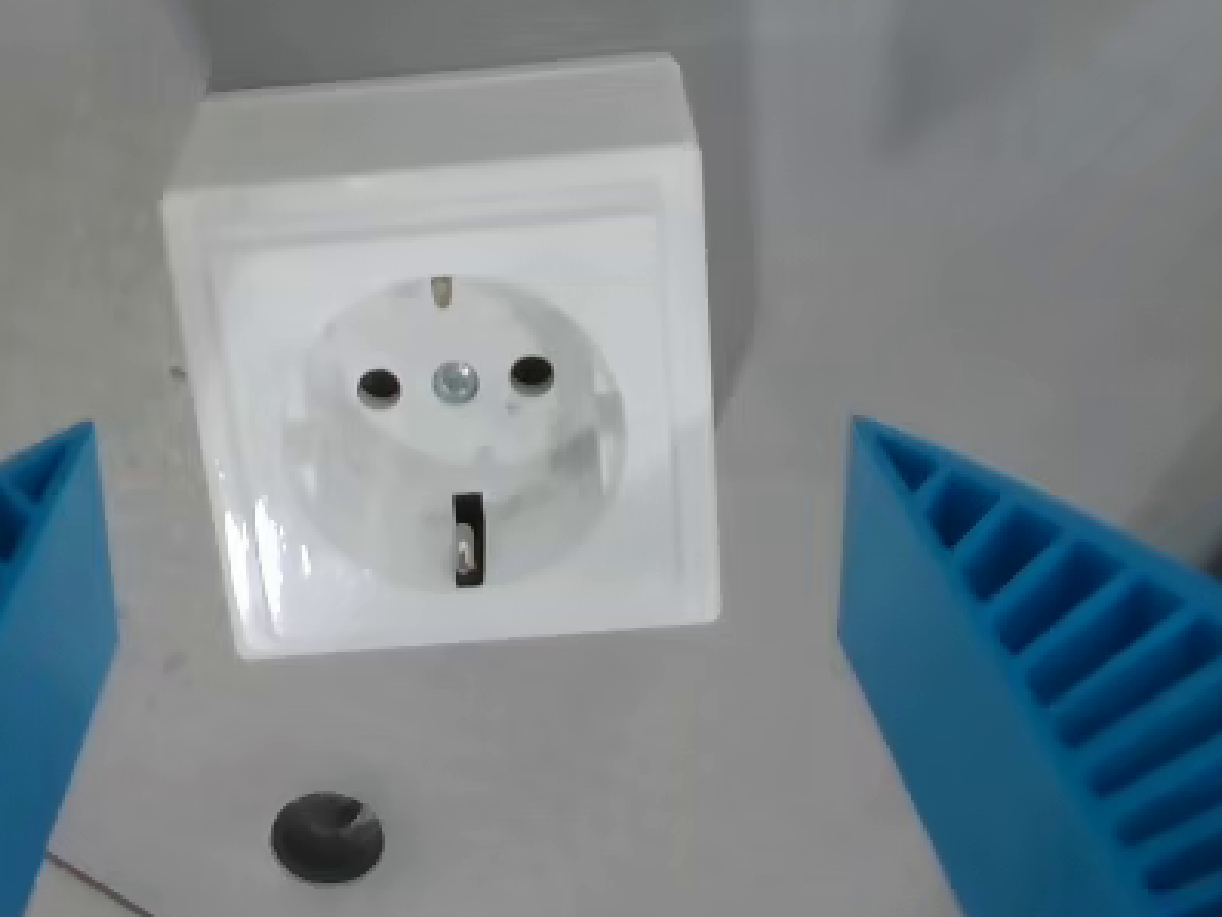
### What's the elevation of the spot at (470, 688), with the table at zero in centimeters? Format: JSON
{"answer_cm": 0.0}

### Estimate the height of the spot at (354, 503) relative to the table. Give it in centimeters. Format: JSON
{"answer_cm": 4.1}

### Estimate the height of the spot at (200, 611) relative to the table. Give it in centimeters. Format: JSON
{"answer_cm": 0.0}

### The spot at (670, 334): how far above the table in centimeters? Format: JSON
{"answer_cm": 4.8}

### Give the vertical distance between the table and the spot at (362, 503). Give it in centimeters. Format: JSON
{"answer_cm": 4.1}

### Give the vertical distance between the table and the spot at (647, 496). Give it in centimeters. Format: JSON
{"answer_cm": 4.6}

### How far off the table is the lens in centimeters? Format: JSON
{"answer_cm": 24.8}

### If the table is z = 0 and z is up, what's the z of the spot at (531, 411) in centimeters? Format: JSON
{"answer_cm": 3.5}

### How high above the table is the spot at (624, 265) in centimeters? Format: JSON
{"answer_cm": 4.8}

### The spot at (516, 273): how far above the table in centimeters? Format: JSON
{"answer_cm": 4.8}

